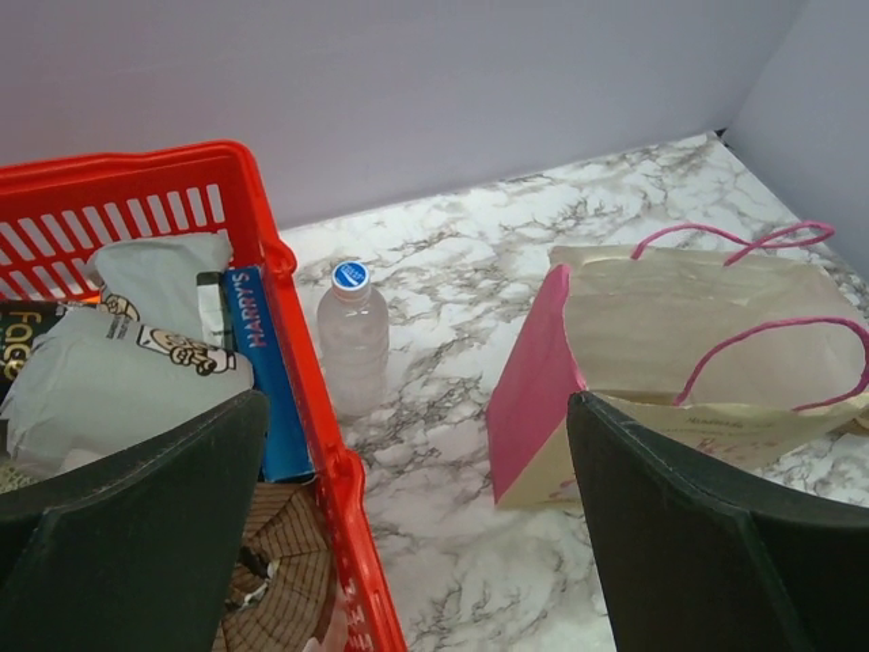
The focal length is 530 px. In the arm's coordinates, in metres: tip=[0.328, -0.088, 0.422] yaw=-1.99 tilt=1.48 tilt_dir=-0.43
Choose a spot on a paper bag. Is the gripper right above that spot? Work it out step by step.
Paper bag: at (747, 393)
Going straight down, the gripper lands at: (386, 603)
Gap right in the picture ≈ 0.311 m
Gap up in the picture ≈ 0.153 m
Picture right, in the arm's axes = (cos(yaw), sin(yaw)) = (cos(-1.99), sin(-1.99)) = (-0.407, -0.913)
Picture up, in the arm's axes = (-sin(yaw), cos(yaw)) = (0.913, -0.407)
Move = gap right * picture right + gap up * picture up = 0.311 * (-0.407, -0.913) + 0.153 * (0.913, -0.407) = (0.013, -0.346) m
Goal = tip + move = (0.328, -0.088) + (0.013, -0.346) = (0.341, -0.434) m
Length of the move = sqrt(0.013^2 + (-0.346)^2) = 0.346 m
Lined up (within 0.02 m)? 0.346 >= 0.02, so no
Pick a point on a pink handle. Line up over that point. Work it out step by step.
Pink handle: at (782, 325)
Going straight down, the gripper lands at: (386, 603)
Gap right in the picture ≈ 0.292 m
Gap up in the picture ≈ 0.165 m
Picture right, in the arm's axes = (cos(yaw), sin(yaw)) = (cos(-1.99), sin(-1.99)) = (-0.407, -0.913)
Picture up, in the arm's axes = (-sin(yaw), cos(yaw)) = (0.913, -0.407)
Move = gap right * picture right + gap up * picture up = 0.292 * (-0.407, -0.913) + 0.165 * (0.913, -0.407) = (0.032, -0.334) m
Goal = tip + move = (0.328, -0.088) + (0.032, -0.334) = (0.360, -0.422) m
Length of the move = sqrt(0.032^2 + (-0.334)^2) = 0.336 m
Lined up to begin with (within 0.02 m)? 0.336 >= 0.02, so no
